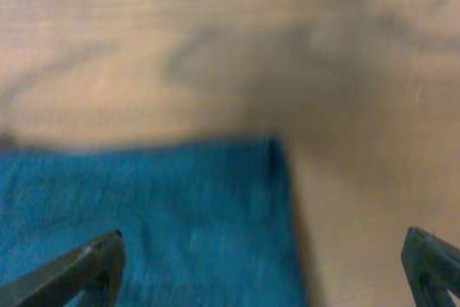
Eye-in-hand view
Input: What direction, left or right, puts the gripper in line with the navy cloth @ [192, 199]? Answer in a sentence.
Output: Relative to my fingers, the navy cloth @ [192, 199] is on my left.
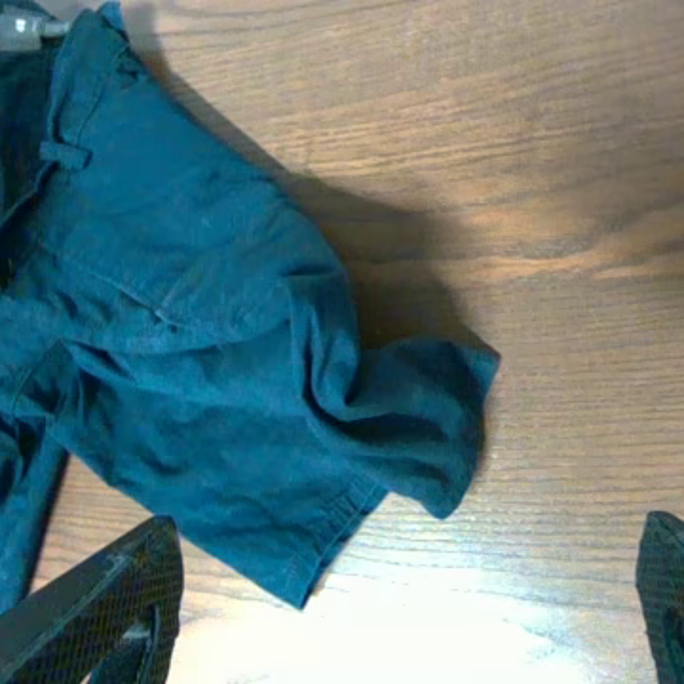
Input: What direction, left or right, puts the gripper in line with the navy cloth @ [164, 358]? Answer in a sentence.
Output: Relative to my fingers, the navy cloth @ [164, 358] is on my left.
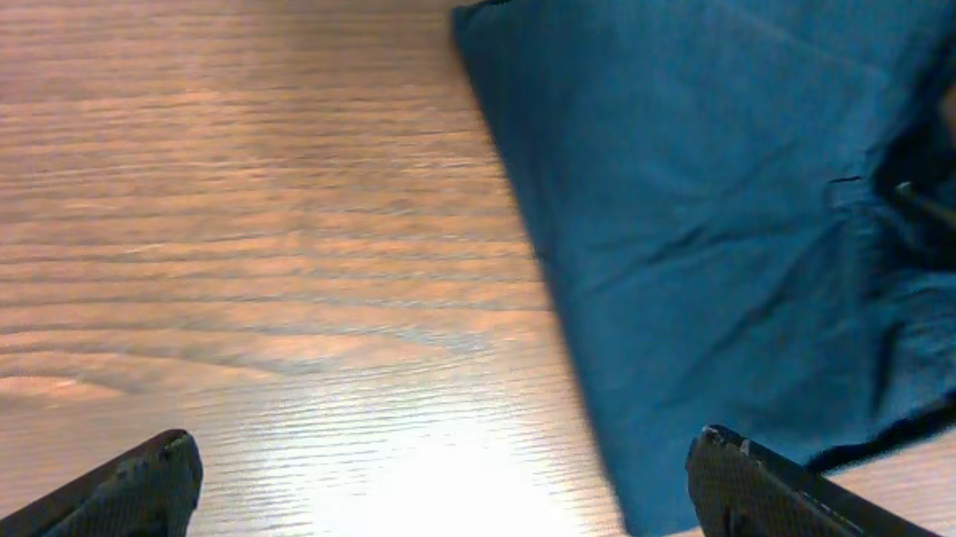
Input: What direction, left or right, puts the gripper in line with the navy cloth @ [701, 108]? Answer in a sentence.
Output: Relative to my fingers, the navy cloth @ [701, 108] is on my right.
